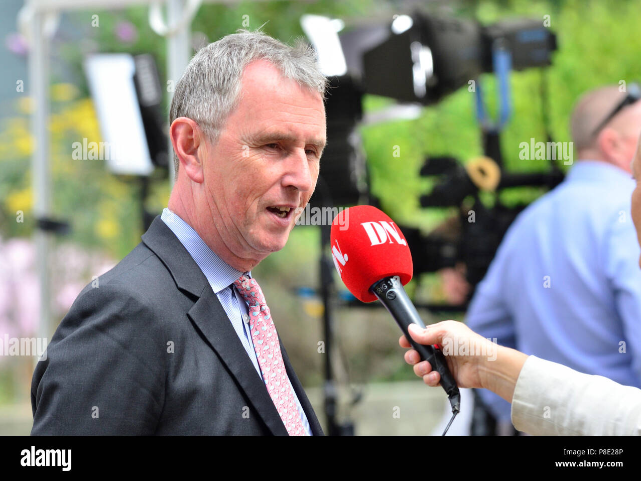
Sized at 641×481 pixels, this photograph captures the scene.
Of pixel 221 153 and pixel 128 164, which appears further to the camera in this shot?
pixel 128 164

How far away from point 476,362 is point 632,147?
204 cm

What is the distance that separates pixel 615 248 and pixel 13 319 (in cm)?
461

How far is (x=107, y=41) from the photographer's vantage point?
6117 mm

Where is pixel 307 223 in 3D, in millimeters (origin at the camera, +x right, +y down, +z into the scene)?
(-66, -89, 3447)

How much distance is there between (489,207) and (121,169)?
7.65 ft

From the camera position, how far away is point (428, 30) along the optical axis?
132 inches

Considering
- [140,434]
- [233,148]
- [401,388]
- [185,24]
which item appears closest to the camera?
[140,434]

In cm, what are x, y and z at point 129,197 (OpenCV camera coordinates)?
(-174, -39, 596)

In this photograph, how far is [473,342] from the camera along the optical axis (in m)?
1.26

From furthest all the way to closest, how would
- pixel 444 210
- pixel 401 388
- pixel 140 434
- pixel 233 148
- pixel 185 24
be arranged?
pixel 401 388, pixel 444 210, pixel 185 24, pixel 233 148, pixel 140 434

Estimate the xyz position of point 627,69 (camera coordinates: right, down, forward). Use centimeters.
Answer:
(266, -149, 567)

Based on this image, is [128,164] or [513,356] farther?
[128,164]

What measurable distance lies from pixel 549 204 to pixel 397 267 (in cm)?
181

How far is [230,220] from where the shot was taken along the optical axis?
1.26 metres

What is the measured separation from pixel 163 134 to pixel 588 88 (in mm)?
3833

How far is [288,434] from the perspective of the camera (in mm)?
1164

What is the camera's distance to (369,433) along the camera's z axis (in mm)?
5265

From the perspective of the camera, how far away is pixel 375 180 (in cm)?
610

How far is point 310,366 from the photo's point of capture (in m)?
6.05

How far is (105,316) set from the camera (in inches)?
40.6

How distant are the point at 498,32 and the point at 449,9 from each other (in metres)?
2.77

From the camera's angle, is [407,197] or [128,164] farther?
[407,197]
